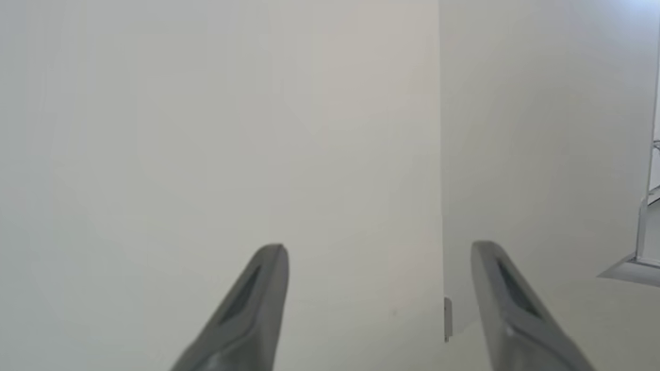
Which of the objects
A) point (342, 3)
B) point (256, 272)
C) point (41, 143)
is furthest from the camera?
point (342, 3)

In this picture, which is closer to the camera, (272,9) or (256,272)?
(256,272)

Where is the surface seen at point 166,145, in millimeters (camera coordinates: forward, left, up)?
(395, 132, 33)

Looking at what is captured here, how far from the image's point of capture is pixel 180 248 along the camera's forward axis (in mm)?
418

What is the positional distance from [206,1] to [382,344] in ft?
1.42

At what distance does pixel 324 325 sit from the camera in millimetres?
524

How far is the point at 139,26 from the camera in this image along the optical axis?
36.1cm

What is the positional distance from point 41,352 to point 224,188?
18.4 cm

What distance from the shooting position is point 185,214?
1.367 feet

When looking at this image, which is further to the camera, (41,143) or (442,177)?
(442,177)

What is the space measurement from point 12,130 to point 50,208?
0.196ft

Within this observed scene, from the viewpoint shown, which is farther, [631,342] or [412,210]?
[412,210]

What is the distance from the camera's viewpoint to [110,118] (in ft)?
1.20

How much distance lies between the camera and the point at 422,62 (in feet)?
1.85

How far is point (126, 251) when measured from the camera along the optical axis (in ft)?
1.29

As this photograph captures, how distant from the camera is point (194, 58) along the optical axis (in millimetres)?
392

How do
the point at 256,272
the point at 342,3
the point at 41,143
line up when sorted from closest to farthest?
the point at 256,272
the point at 41,143
the point at 342,3

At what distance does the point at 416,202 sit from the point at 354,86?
177 mm

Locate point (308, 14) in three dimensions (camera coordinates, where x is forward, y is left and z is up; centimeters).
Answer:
(45.4, 2.0, 16.7)

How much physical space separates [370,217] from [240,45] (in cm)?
24.1

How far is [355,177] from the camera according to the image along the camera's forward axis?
1.720 feet

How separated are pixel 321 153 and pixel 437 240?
23.2 centimetres

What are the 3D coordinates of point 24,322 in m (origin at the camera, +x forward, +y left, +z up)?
(0.358, 0.221, -0.099)
